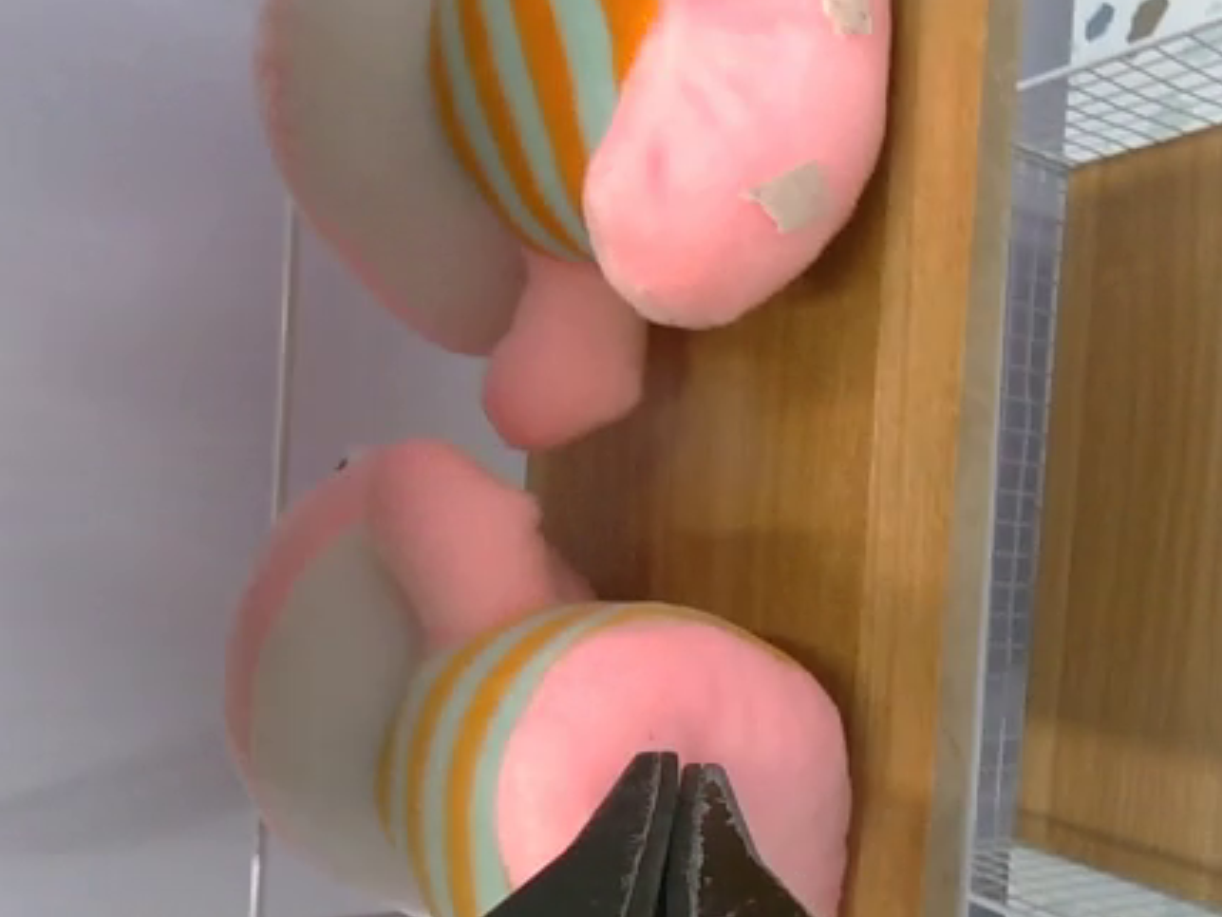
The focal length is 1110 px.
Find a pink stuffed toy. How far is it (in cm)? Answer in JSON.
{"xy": [437, 707], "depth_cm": 18.6}
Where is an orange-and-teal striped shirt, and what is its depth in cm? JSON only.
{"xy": [545, 12], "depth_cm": 17.8}
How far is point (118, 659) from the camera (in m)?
0.325
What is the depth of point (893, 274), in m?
0.199
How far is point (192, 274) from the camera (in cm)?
33.8
